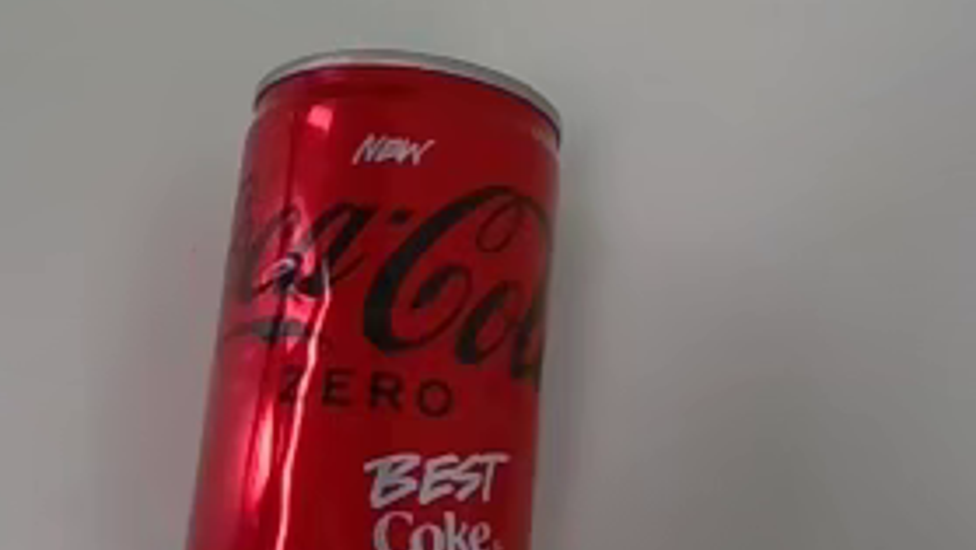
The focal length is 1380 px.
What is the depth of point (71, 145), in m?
0.244
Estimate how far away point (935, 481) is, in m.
0.257
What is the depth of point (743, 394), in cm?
25.5
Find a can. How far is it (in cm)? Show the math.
Pixel: (369, 415)
Opposite edges: (206, 403), (537, 433)
Apparent size = √((537 − 206)² + (433 − 403)²) = 332 px
Actual size ≈ 4.9 cm
Distance = focal length × actual size / apparent size = 1380 × 4.9 / 332 = 20.4 cm
